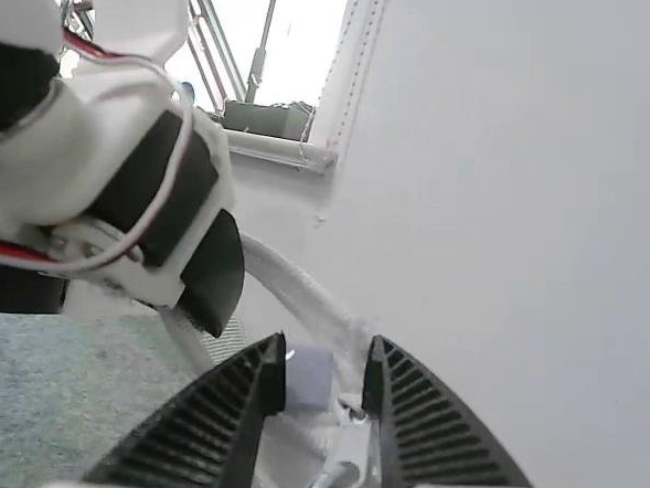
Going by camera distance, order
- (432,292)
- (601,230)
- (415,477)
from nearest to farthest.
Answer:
(415,477) < (601,230) < (432,292)

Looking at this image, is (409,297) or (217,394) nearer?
(217,394)

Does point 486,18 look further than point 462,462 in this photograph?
Yes

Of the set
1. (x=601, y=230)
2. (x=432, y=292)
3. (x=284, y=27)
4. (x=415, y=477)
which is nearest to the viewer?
(x=415, y=477)

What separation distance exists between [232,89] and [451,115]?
826 mm

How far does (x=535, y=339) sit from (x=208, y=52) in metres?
1.141

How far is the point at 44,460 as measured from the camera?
1.062 feet

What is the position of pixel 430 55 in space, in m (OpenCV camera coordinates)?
(0.113, -0.201, 0.533)

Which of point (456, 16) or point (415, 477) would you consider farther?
point (456, 16)

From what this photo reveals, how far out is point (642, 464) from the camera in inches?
14.14

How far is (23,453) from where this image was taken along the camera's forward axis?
1.062ft

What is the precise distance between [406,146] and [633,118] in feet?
0.694

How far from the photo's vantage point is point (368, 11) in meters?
0.606

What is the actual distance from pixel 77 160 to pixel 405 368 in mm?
85

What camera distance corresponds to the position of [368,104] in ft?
1.911

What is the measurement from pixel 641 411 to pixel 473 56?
0.348m

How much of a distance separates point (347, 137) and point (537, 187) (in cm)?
23.9

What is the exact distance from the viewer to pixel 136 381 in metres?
0.460

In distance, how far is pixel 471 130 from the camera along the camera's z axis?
19.19 inches

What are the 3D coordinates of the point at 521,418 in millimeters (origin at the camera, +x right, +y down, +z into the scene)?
(165, 147, 420)

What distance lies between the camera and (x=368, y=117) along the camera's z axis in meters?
0.579

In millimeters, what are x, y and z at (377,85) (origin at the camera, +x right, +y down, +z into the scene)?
(61, -183, 576)

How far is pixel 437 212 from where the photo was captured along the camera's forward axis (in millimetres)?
499
